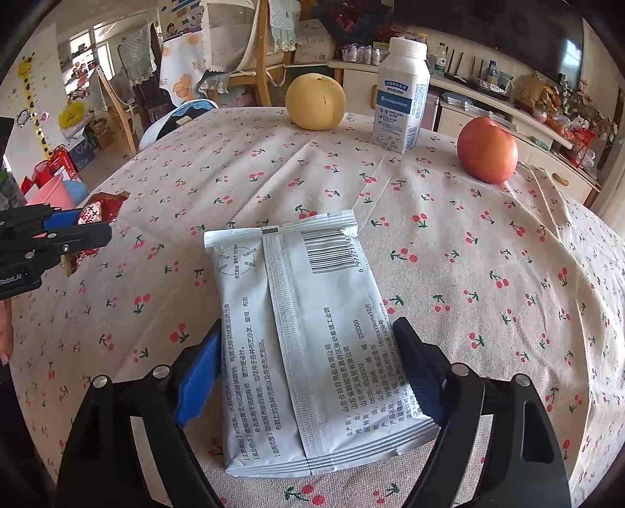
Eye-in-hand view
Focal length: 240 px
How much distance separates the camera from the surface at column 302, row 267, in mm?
121 mm.

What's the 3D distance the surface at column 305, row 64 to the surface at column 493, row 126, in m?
1.405 m.

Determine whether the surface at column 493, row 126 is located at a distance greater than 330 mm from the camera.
No.

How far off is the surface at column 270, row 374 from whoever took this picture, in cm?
9.0 cm.

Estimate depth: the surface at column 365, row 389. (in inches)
3.4 in.

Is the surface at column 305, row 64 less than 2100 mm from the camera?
Yes.

